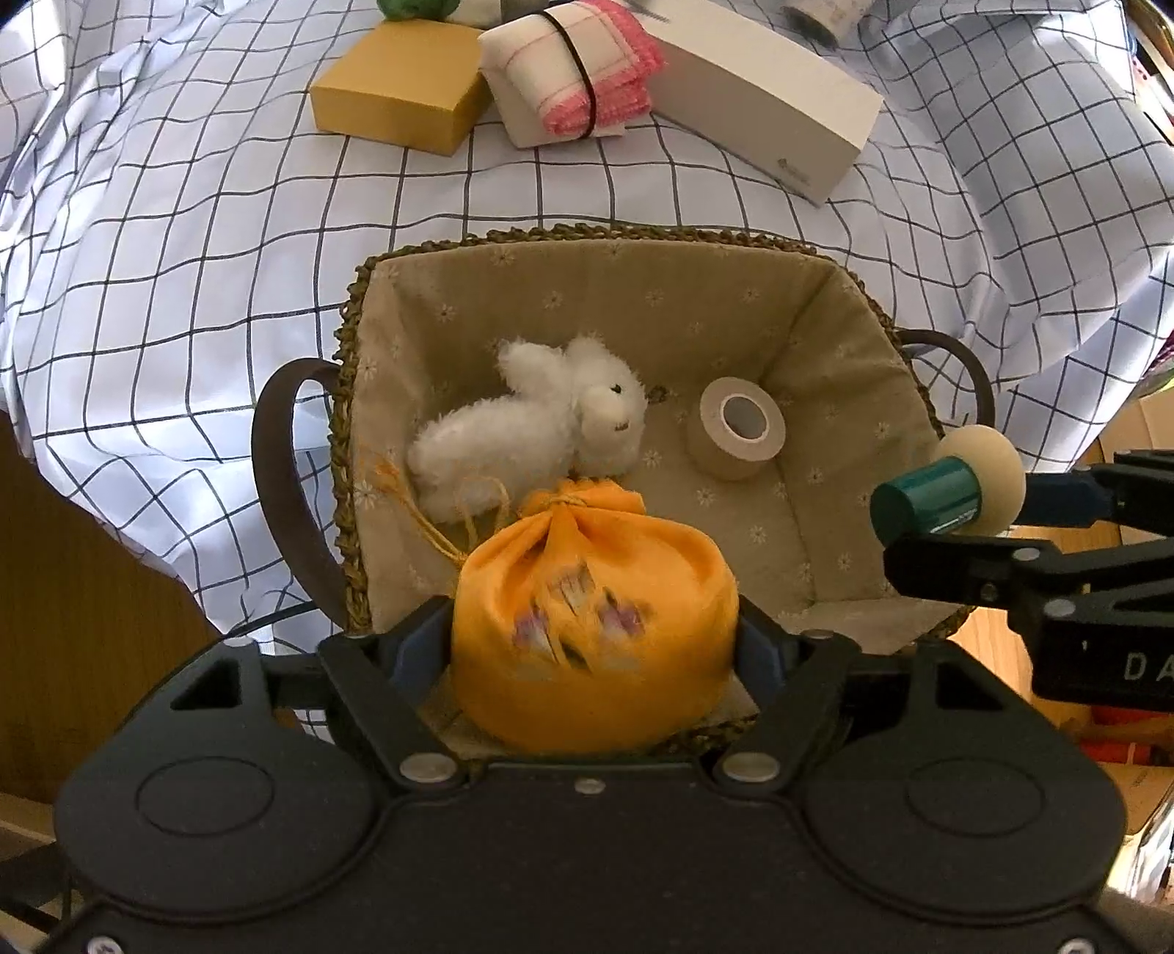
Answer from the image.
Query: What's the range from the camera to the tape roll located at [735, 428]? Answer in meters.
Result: 0.271 m.
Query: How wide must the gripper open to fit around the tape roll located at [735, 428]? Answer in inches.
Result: 1.9 in.
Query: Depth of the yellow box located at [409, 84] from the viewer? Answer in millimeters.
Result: 208 mm.
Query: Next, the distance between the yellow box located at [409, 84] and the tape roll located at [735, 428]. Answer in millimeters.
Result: 244 mm.
